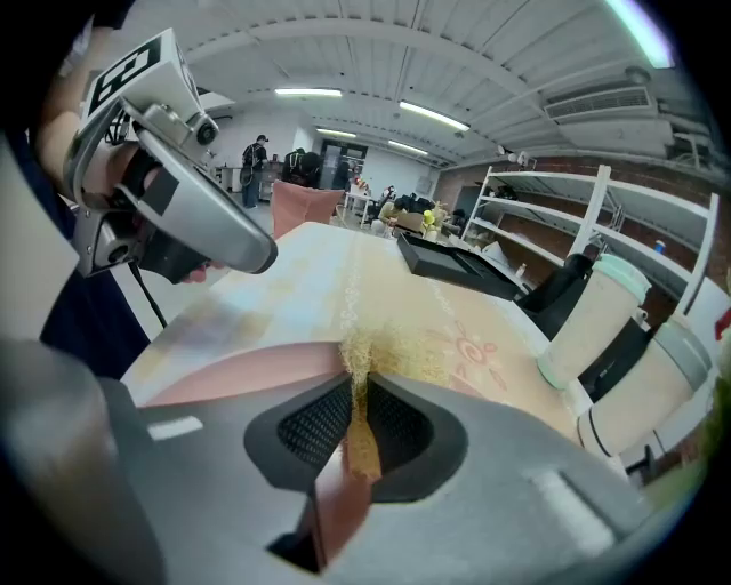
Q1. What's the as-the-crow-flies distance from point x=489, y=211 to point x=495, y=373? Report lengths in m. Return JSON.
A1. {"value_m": 3.63}

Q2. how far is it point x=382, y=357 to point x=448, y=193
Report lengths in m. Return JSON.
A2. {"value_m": 5.38}

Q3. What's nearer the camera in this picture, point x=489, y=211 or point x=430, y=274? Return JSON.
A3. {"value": "point x=430, y=274"}

